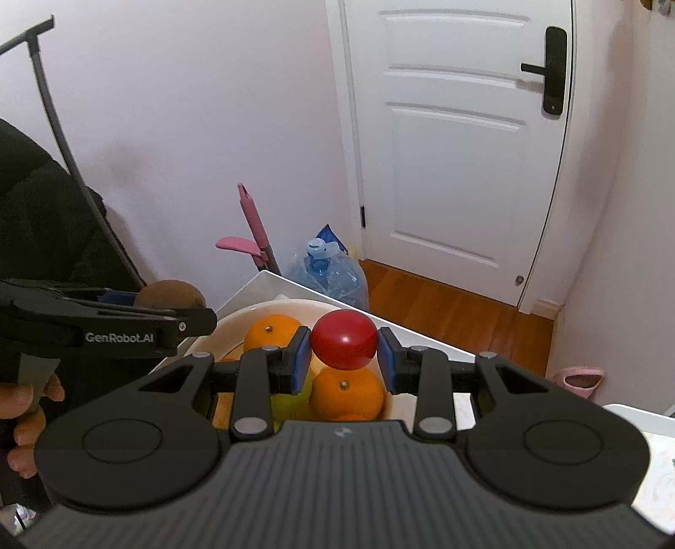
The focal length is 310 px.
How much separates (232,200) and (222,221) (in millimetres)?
65

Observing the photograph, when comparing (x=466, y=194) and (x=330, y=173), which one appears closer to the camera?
(x=466, y=194)

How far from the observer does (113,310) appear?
11.9 centimetres

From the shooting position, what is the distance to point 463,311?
127.1cm

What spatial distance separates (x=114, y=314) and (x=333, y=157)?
1174 millimetres

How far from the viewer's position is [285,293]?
0.339 meters

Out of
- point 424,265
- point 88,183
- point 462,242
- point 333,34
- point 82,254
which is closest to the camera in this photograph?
point 82,254

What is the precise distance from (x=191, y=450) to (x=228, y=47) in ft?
2.931

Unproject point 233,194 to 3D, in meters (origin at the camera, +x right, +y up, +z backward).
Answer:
(-0.308, 0.186, -0.855)

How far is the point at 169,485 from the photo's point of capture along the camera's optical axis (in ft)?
0.118

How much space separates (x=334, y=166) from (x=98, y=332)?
1215 mm

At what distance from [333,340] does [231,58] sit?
0.841 meters

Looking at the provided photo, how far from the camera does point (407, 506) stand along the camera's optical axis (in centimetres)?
3.6

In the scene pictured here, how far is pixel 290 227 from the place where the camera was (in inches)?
44.08

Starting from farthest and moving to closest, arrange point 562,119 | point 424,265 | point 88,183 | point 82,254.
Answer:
point 424,265 > point 562,119 > point 88,183 > point 82,254

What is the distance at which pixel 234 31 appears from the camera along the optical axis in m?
0.642

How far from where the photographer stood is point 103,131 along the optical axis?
47.5cm

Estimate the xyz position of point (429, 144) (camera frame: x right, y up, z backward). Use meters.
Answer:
(0.315, 0.411, -1.042)

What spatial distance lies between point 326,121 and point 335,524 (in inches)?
47.54

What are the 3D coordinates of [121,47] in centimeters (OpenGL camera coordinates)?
(-46.4, 44.9, -42.3)

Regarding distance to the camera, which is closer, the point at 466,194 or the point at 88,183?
the point at 88,183

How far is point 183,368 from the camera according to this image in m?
0.081

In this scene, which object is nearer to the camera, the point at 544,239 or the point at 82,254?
the point at 82,254
